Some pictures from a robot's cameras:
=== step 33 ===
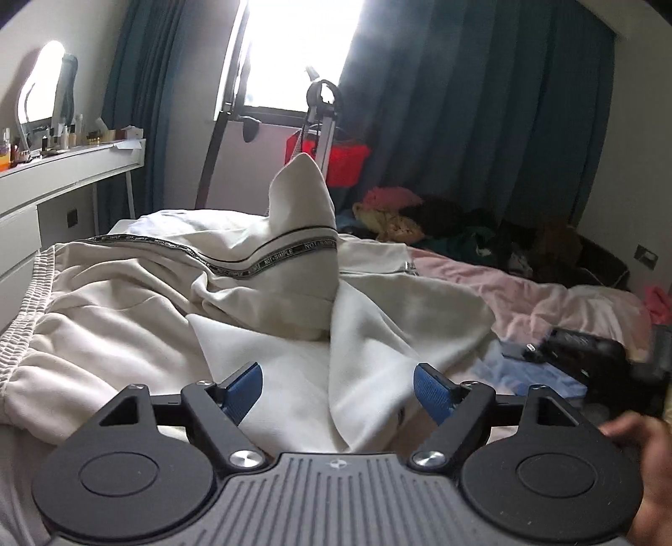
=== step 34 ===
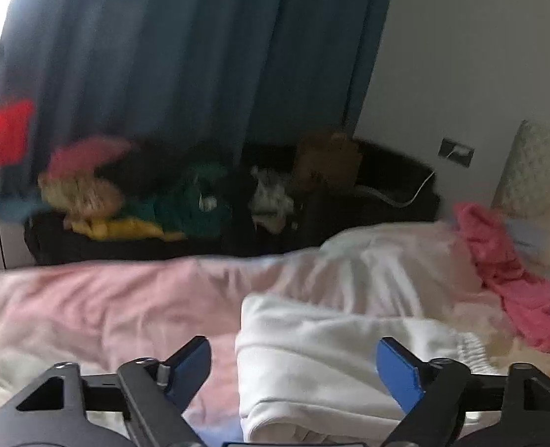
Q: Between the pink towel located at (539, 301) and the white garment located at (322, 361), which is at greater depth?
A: the pink towel
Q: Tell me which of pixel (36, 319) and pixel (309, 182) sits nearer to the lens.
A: pixel (36, 319)
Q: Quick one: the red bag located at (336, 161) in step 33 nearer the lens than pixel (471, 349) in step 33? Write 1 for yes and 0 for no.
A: 0
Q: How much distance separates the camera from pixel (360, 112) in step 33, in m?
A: 1.47 meters
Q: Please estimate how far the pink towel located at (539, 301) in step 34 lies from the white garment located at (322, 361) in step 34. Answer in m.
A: 0.63 meters
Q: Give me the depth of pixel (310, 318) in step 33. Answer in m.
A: 0.36 meters
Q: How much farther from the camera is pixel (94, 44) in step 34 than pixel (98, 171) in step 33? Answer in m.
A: 0.21 meters
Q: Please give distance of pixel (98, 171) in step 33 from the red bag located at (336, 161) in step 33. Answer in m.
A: 1.09 meters
